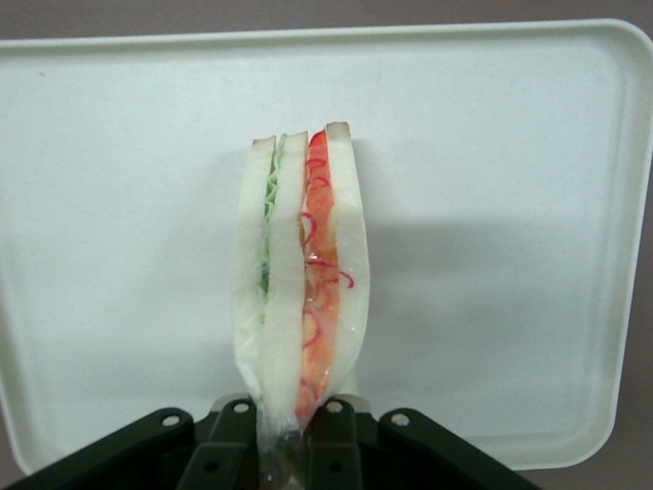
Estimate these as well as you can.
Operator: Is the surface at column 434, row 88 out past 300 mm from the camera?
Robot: No
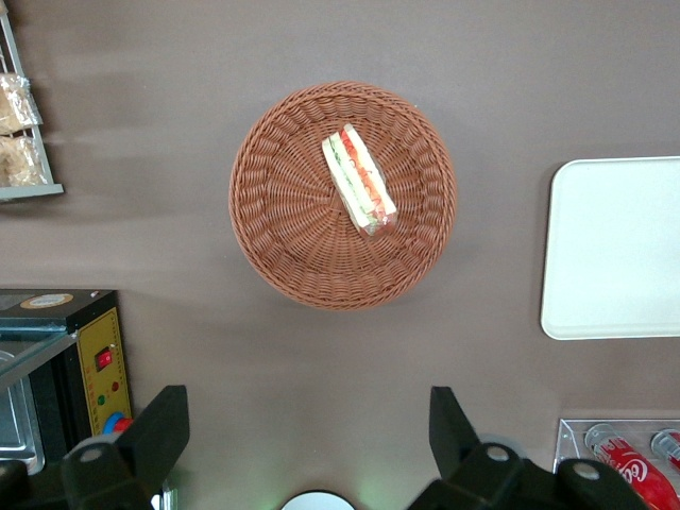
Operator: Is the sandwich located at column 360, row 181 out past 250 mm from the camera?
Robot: Yes
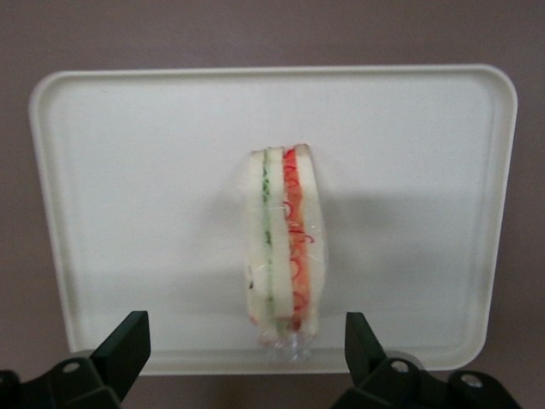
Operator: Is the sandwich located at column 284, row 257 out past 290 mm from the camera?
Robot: No
